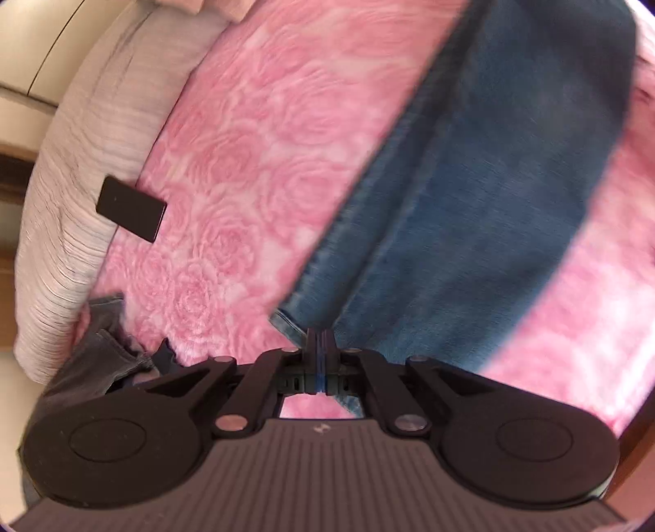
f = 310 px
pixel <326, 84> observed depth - 35cm
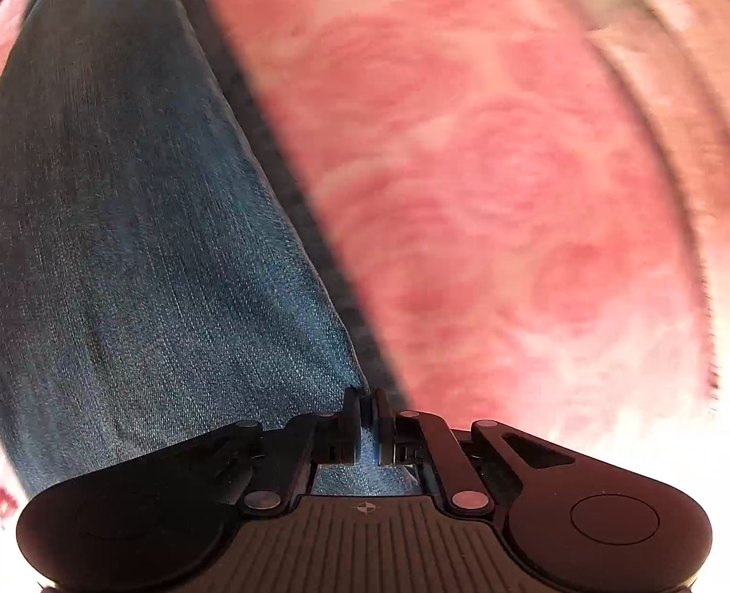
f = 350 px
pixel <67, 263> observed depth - 13cm
